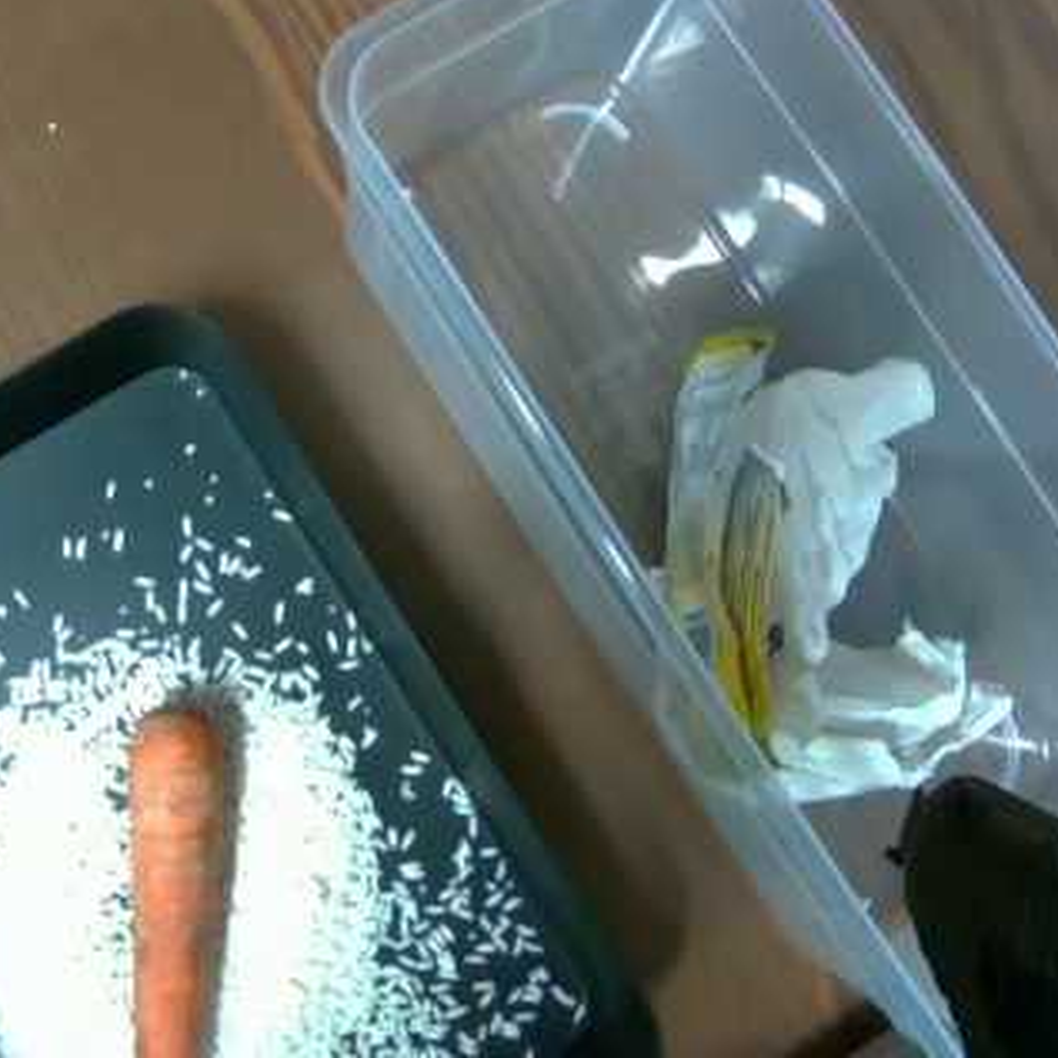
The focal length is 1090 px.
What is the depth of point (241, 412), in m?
0.34
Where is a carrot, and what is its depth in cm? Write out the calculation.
Location: (178, 789)
Edge pixels: (136, 883), (226, 882)
Size in the image = sqrt((226 - 136)^2 + (883 - 882)^2) = 90 px
True size ≈ 2.6 cm
Distance from the camera = focal length * true size / size in the image = 1090 * 2.6 / 90 = 31.5 cm
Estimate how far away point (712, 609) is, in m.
0.30
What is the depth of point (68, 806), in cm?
32.9
